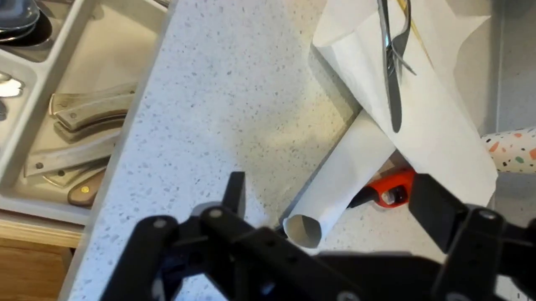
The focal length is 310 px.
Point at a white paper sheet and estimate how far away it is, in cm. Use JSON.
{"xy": [439, 121], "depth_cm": 38.1}
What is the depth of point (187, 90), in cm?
23.5
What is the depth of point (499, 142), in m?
0.536
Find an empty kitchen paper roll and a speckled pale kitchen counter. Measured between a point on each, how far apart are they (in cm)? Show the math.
Empty kitchen paper roll: pixel (347, 167), depth ~ 29.0 cm
Speckled pale kitchen counter: pixel (201, 92), depth ~ 24.2 cm
Gap in the image plane ~ 14.1 cm
Depth gap = 29.0 - 24.2 = 4.8 cm
Straight-line distance = sqrt(gap in the image plane**2 + depth gap**2) = sqrt(14.1**2 + 4.8**2) = 14.9 cm
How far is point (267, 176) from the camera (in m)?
0.275
